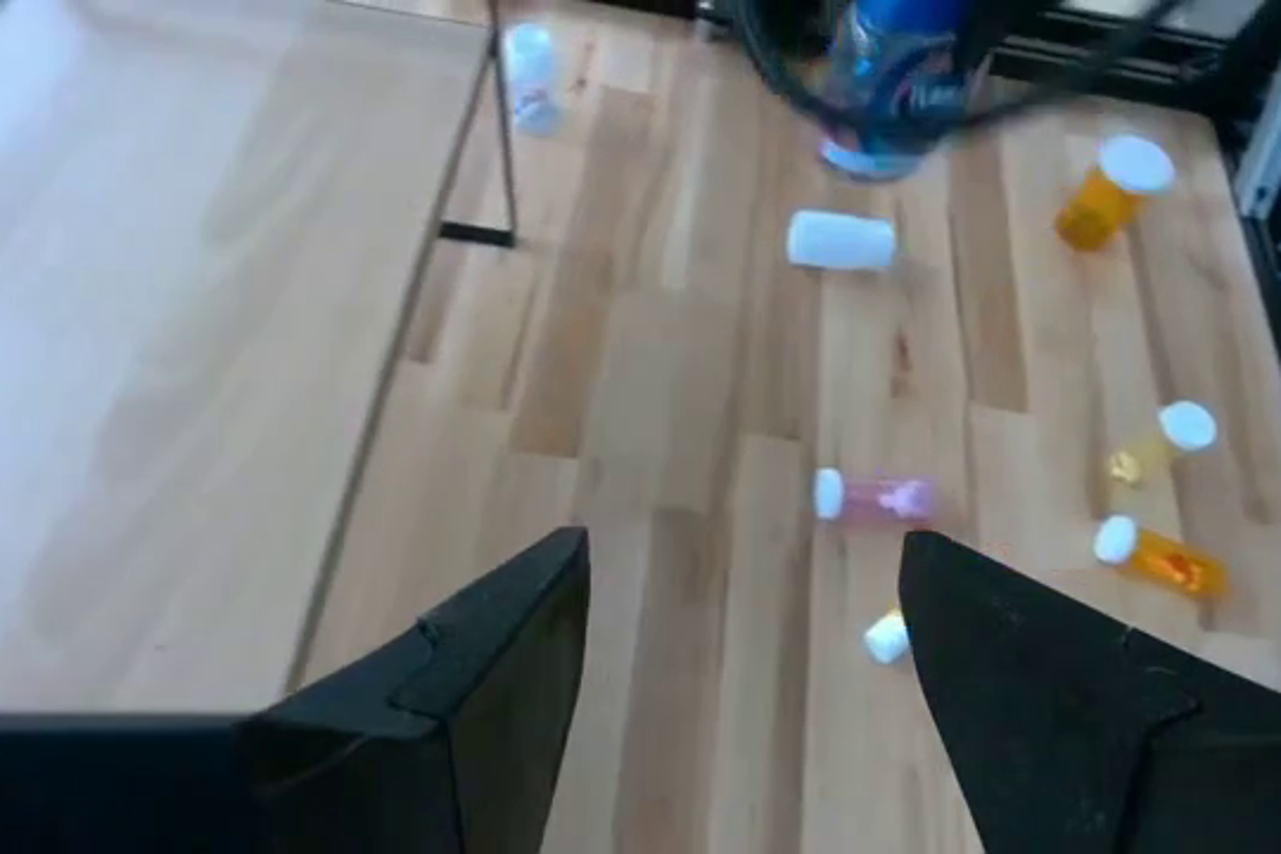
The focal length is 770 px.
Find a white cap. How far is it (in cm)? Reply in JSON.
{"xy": [836, 240], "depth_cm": 48.0}
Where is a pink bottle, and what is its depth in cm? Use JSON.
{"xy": [857, 499], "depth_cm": 42.6}
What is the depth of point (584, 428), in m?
0.429
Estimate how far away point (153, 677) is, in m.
0.216
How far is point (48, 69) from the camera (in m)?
0.305
